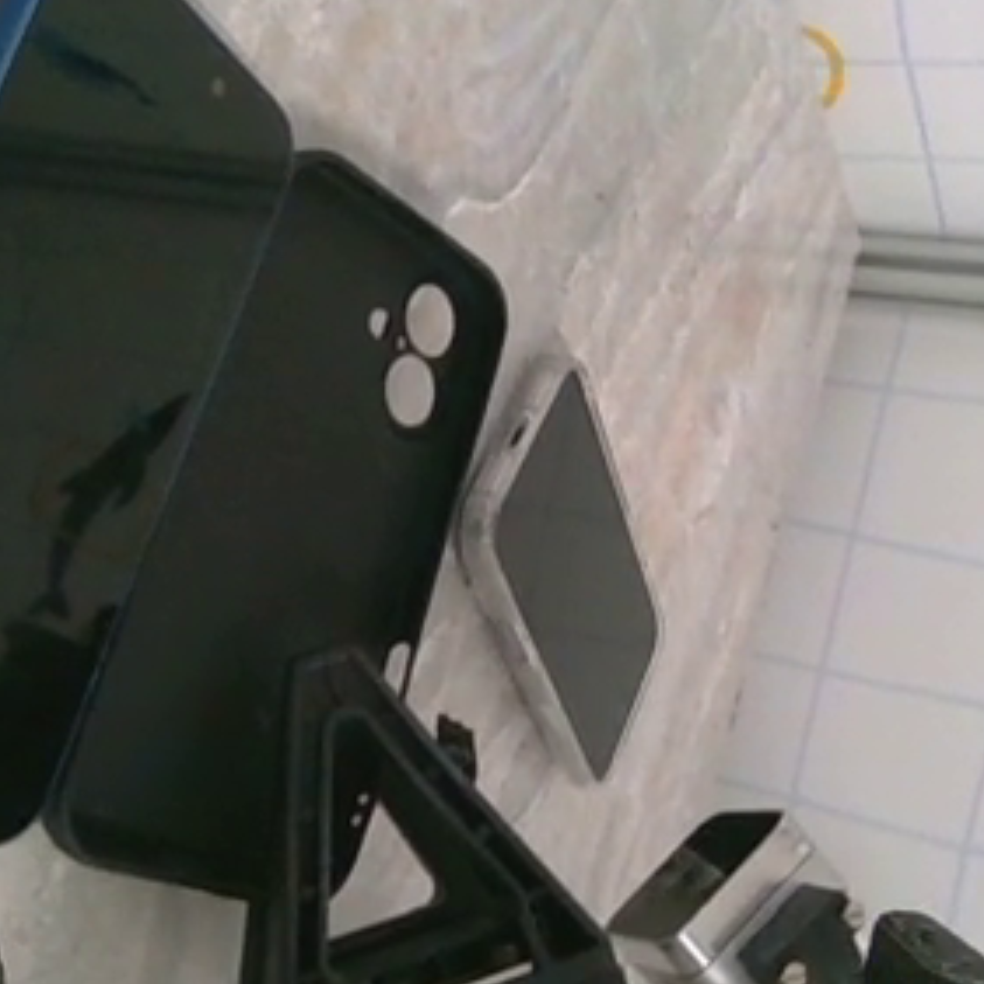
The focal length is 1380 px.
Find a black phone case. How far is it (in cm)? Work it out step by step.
Position in the image: (295, 555)
Edges: (168, 879), (422, 227)
Size in pixels = √((422 - 168)² + (879 - 227)²) = 700 px
Physical size ≈ 15.3 cm
Depth = focal length × physical size / size in pixels = 1380 × 15.3 / 700 = 30.2 cm
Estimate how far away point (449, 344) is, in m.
0.326
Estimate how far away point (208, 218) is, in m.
0.252
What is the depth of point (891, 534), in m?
0.738
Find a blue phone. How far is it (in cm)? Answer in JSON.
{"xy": [1, 393], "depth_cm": 21.9}
